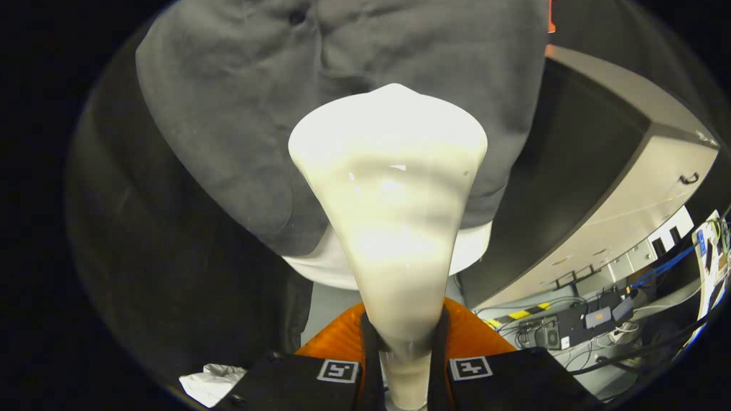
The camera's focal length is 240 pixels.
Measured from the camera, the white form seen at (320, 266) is 46 cm away.
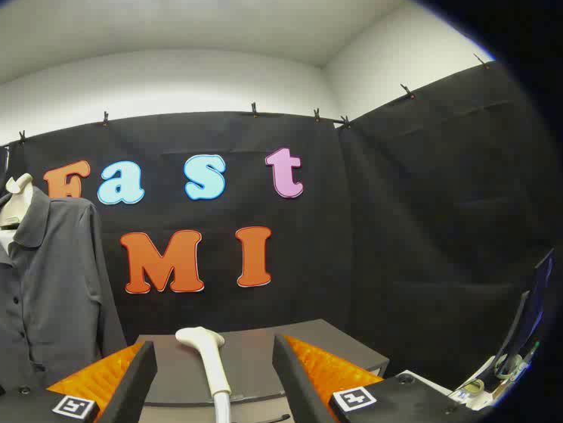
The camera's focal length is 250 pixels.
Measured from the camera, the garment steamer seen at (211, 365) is 37 cm away.
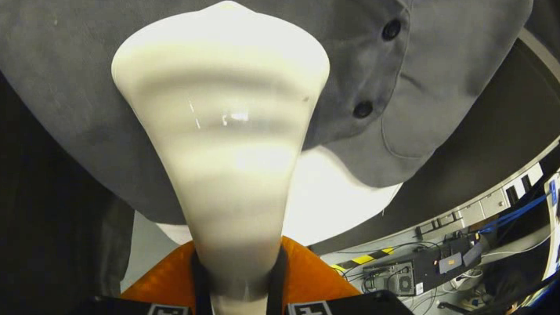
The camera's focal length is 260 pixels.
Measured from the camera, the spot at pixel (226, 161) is 11 cm away.
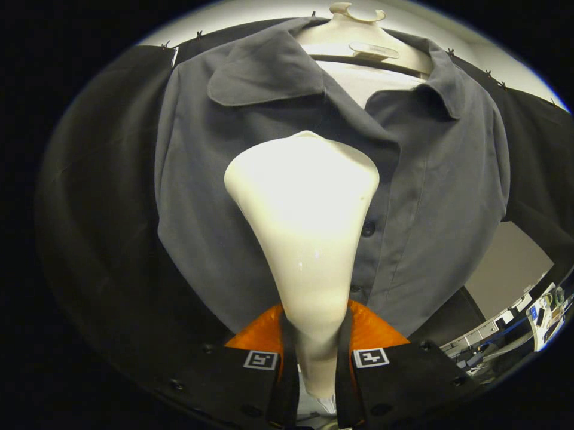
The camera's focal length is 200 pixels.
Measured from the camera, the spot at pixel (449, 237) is 20 cm away.
